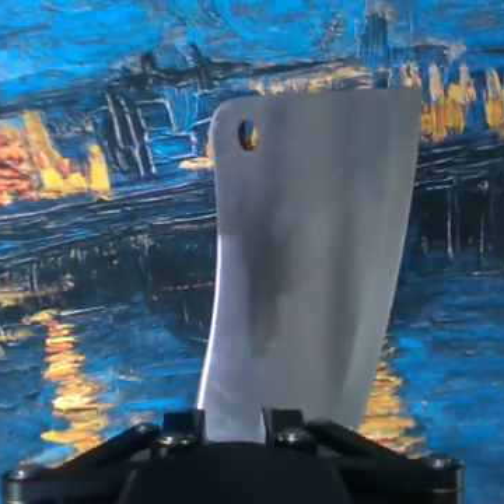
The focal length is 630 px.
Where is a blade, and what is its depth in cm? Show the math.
Location: (315, 189)
Opposite edges: (217, 259), (398, 268)
Apparent size = √((398 − 217)² + (268 − 259)²) = 181 px
Actual size ≈ 8.1 cm
Depth = focal length × actual size / apparent size = 630 × 8.1 / 181 = 28.2 cm
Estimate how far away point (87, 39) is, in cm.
23.9
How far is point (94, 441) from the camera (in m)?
0.31
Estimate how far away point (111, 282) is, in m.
0.28
